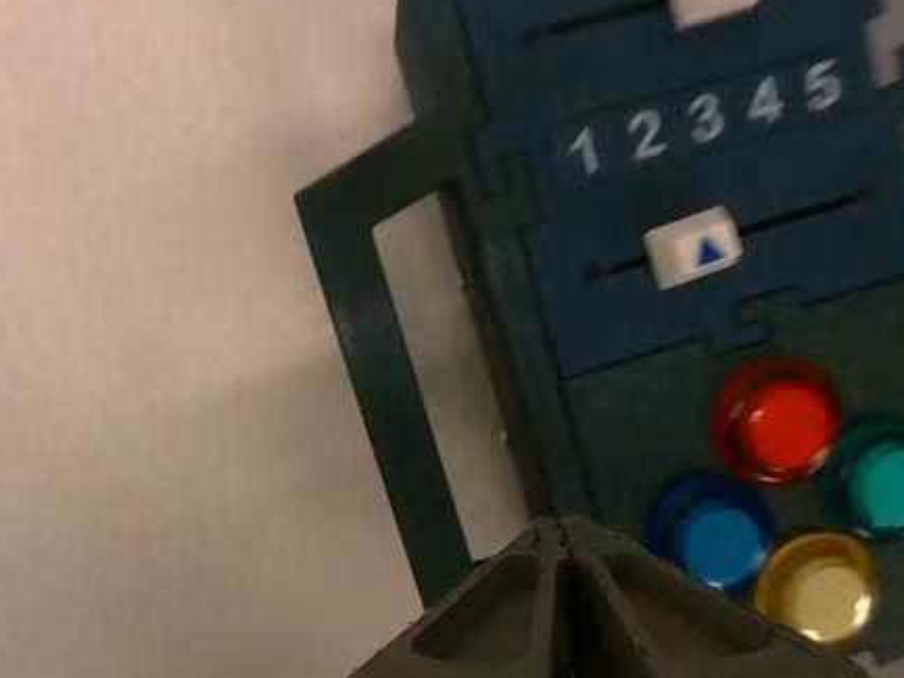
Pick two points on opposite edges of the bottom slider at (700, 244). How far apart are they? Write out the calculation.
True size: about 2.0 cm
Endpoints: (653, 262), (737, 232)
Size in pixels = sqrt((737 - 653)^2 + (262 - 232)^2) = 89 px
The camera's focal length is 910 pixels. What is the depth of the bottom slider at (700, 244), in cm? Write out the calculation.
Distance = focal length * true size / size in pixels = 910 * 2.0 / 89 = 20.4 cm
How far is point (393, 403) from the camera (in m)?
0.214
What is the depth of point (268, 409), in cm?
29.8
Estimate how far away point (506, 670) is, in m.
0.086
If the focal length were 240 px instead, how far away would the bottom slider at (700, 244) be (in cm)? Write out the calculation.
Distance = focal length * true size / size in pixels = 240 * 2.0 / 89 = 5.4 cm
